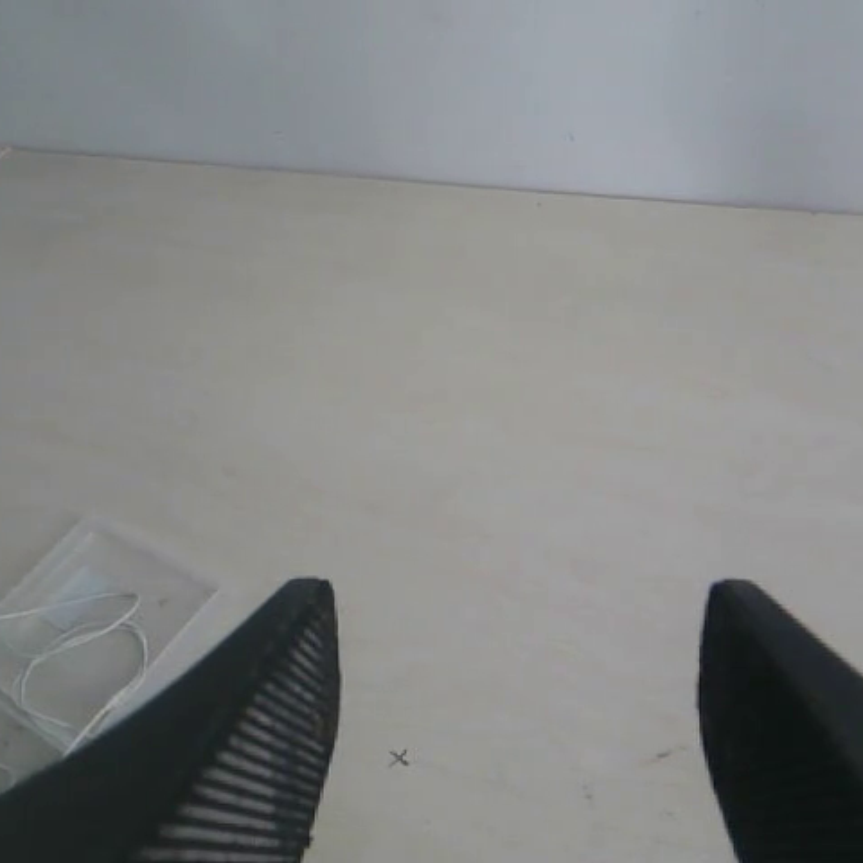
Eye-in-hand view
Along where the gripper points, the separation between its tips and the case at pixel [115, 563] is 32.7 centimetres.
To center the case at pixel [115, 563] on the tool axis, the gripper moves 21.5 centimetres left and 18.3 centimetres down.
